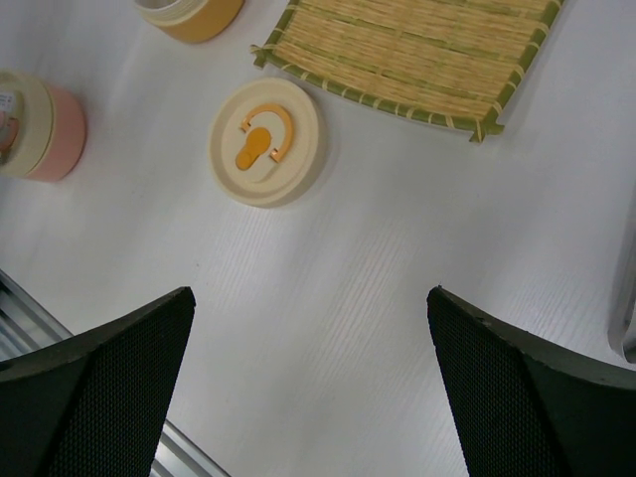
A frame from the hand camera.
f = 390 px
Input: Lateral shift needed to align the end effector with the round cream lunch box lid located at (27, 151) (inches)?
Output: Left by 11.8 inches
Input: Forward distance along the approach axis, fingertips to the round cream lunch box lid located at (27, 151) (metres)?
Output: 0.253 metres
